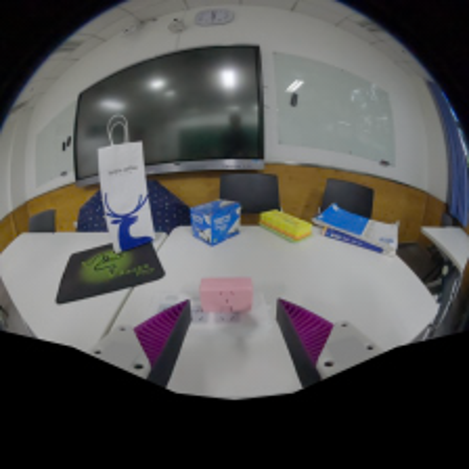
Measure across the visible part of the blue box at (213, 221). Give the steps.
Physical span ≈ 13.6 cm
Edges: (191, 221), (239, 221)
Span in the image = 239 − 191 = 48 px
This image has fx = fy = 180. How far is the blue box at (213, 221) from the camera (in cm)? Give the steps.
Distance from the camera = focal length × physical span ÷ span in the image = 180 × 13.6 ÷ 48 = 51.0 cm
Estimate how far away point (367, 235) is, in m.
0.470
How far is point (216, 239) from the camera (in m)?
0.483
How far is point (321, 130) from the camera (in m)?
1.290
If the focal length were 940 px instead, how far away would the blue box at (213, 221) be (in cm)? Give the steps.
Distance from the camera = focal length × physical span ÷ span in the image = 940 × 13.6 ÷ 48 = 266.3 cm
